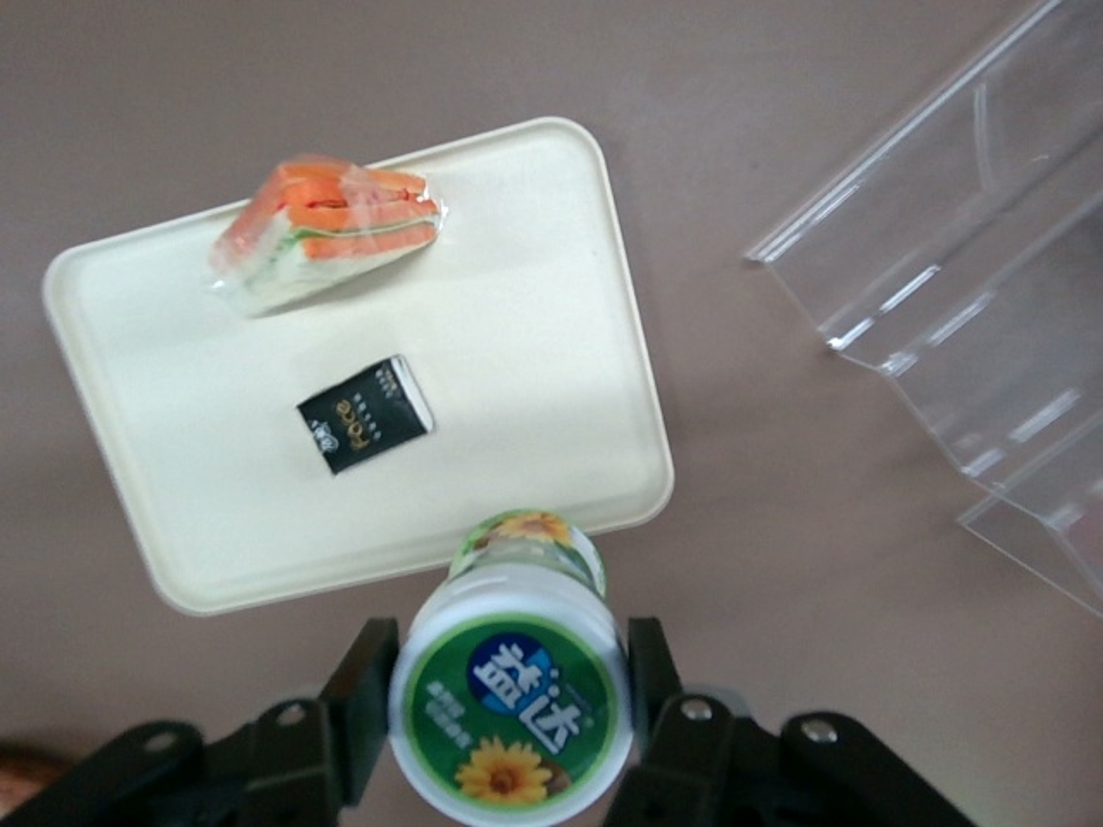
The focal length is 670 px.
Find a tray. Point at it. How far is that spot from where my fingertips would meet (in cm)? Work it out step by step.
Where the fingertips would meet: at (517, 642), depth ≈ 15.5 cm
Tray: at (510, 317), depth ≈ 43.5 cm
Ahead = object depth - fingertip depth = 43.5 - 15.5 = 28.0 cm
Right of the fingertips ≈ -2.2 cm
Down from the fingertips ≈ -11.7 cm
Straight-line distance = √(ahead² + right² + down²) = √(28.0² + (-2.2)² + (-11.7)²) = 30.4 cm
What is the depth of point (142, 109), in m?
0.42
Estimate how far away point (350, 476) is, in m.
0.46
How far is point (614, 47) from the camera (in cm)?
40.1
